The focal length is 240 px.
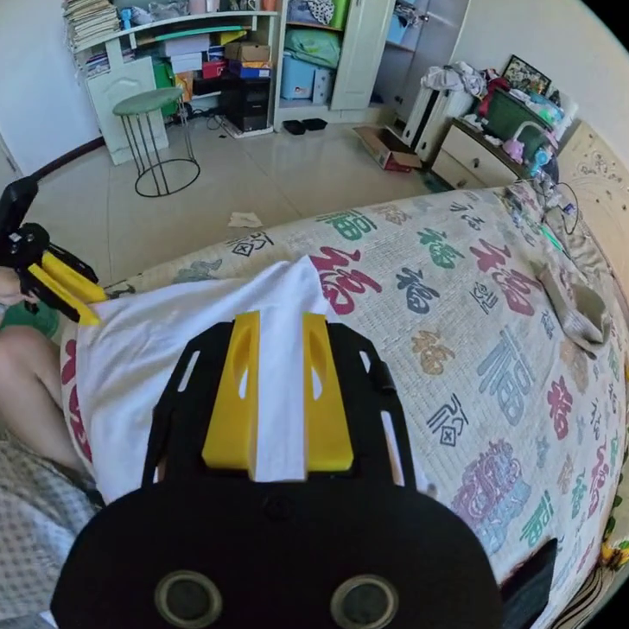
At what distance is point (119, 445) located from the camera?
20.4 cm

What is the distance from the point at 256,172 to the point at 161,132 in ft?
2.68

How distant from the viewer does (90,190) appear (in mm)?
1053

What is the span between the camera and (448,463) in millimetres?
285

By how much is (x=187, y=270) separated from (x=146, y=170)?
1511mm

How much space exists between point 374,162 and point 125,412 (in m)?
2.00

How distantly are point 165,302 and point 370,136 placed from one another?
75.49 inches

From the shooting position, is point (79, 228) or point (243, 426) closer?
point (243, 426)

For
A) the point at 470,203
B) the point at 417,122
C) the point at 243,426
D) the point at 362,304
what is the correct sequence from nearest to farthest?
1. the point at 243,426
2. the point at 362,304
3. the point at 470,203
4. the point at 417,122

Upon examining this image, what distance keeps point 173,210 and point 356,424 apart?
136.5 centimetres

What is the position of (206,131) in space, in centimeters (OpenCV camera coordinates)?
(-80.9, -148.4, 150.5)

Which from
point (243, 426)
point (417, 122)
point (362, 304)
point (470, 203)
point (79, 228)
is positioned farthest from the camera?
point (417, 122)

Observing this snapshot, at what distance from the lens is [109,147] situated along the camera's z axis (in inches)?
41.84

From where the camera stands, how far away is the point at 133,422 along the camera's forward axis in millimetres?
221

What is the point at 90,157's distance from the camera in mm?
1230

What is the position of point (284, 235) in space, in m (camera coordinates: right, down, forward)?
(-0.050, -0.140, 0.415)

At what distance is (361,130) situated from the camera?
5.141 ft

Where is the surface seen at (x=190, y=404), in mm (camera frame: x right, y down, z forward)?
(-39, 29, 67)

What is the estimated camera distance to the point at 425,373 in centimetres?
34.2

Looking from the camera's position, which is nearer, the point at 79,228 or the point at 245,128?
the point at 79,228

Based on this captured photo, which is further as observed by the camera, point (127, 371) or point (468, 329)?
point (468, 329)

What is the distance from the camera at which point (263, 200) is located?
1203mm

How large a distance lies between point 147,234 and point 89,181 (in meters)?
0.98
